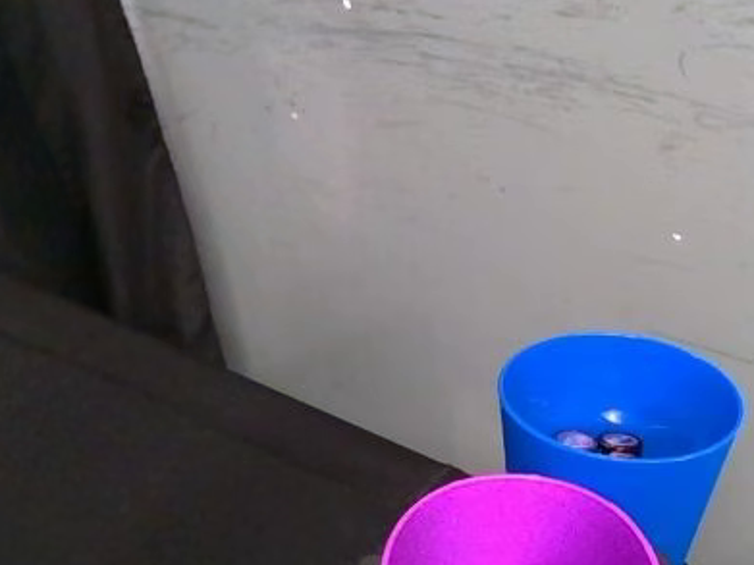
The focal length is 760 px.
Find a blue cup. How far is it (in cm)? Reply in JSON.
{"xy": [594, 384], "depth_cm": 22.7}
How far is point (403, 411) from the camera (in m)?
0.892
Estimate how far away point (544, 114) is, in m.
0.600
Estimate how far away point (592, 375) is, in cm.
22.7
